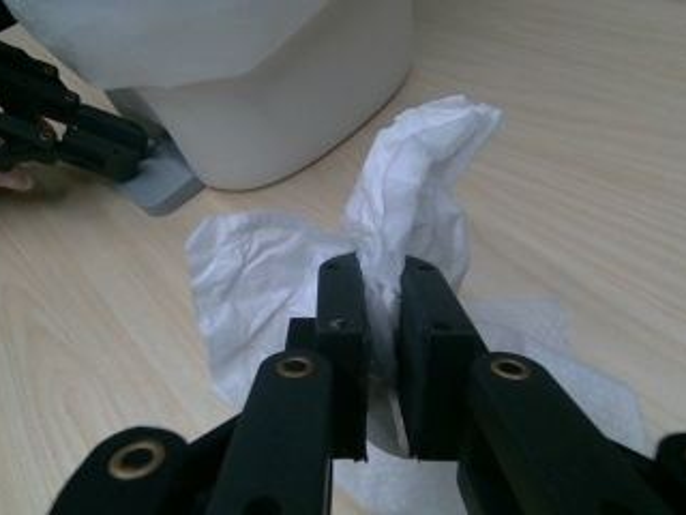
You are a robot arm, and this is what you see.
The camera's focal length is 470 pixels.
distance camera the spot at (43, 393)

20.8 centimetres

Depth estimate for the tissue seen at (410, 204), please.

11.1 centimetres

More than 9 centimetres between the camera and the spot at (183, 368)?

Yes

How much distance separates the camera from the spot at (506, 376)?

6.7 centimetres

